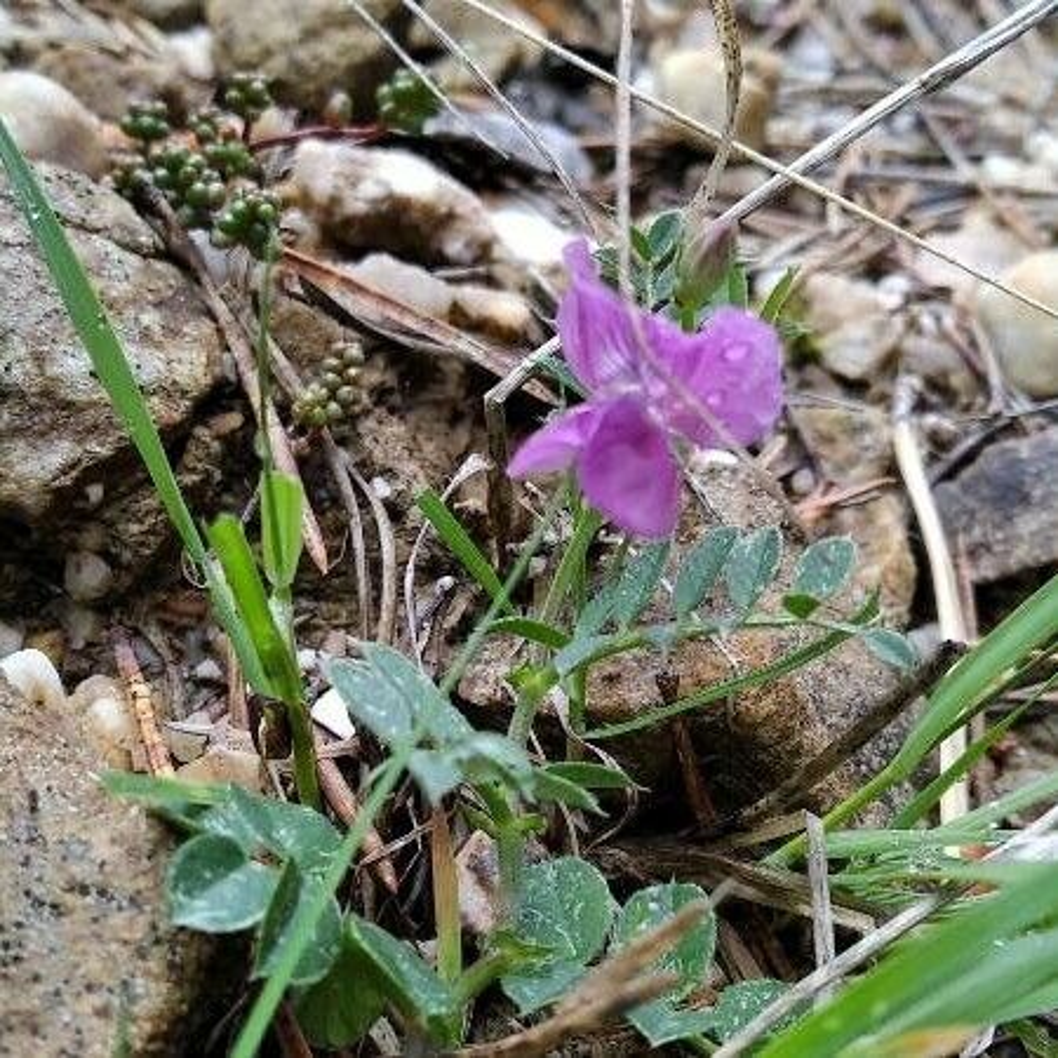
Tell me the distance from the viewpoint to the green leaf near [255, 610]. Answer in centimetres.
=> Roughly 19.4 cm.
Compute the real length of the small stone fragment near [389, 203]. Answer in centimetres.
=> Roughly 2.7 cm.
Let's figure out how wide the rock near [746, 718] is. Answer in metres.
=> Roughly 0.044 m.
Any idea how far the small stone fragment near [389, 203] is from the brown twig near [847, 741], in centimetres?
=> Roughly 10.3 cm.
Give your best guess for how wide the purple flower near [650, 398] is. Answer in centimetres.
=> Roughly 2.4 cm.
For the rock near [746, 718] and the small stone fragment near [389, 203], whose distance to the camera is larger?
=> The small stone fragment.
